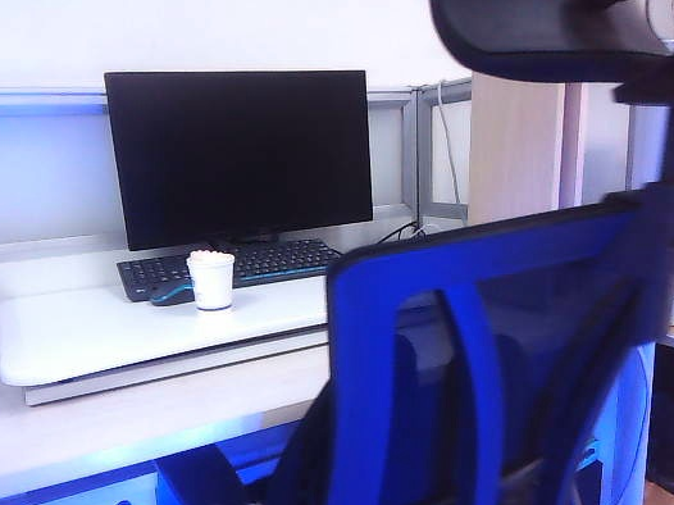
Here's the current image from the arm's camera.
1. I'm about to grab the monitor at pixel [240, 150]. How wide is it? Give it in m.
The monitor at pixel [240, 150]: about 0.338 m.
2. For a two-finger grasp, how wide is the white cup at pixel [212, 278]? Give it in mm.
I'd estimate 67 mm.
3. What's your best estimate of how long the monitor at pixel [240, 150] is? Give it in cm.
Approximately 54.7 cm.
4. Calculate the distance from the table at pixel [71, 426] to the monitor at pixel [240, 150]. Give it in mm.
They're about 694 mm apart.
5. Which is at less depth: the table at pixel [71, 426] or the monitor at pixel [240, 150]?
The table is in front.
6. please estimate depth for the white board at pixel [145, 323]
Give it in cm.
Depth: 92.9 cm.
